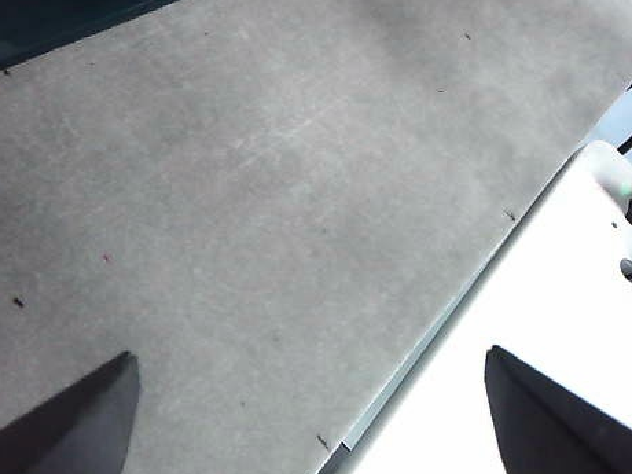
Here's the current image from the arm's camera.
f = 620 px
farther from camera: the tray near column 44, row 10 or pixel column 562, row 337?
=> pixel column 562, row 337
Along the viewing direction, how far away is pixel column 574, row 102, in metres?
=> about 0.538 metres
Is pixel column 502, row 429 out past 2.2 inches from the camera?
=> yes
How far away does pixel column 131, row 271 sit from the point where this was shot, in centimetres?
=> about 30.9 centimetres
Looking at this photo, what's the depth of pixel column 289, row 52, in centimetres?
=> about 41.3 centimetres
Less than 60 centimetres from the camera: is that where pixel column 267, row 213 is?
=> yes
